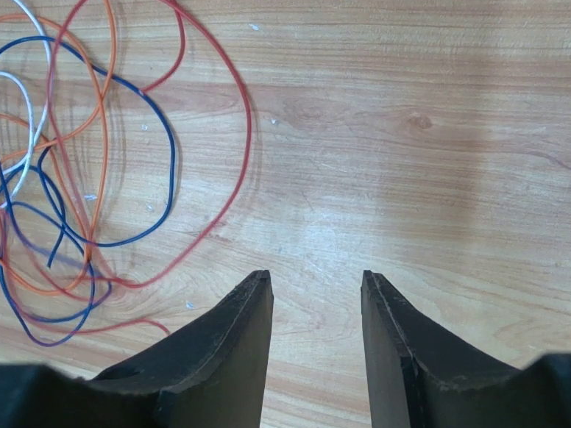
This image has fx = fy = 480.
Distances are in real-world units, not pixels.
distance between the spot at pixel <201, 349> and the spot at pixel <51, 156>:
22 centimeters
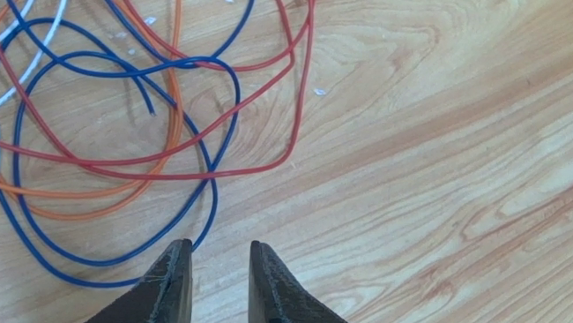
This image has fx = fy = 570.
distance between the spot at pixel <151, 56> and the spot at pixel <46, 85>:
4 centimeters
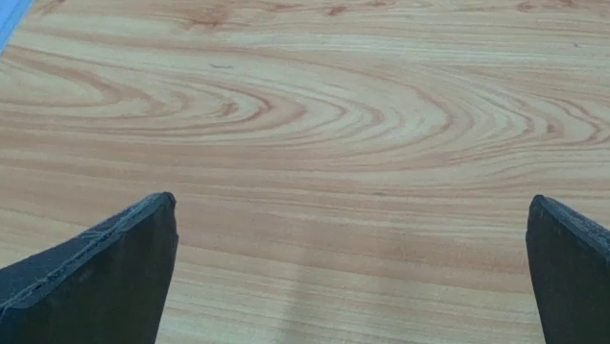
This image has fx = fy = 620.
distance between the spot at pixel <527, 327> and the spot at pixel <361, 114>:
12 centimeters
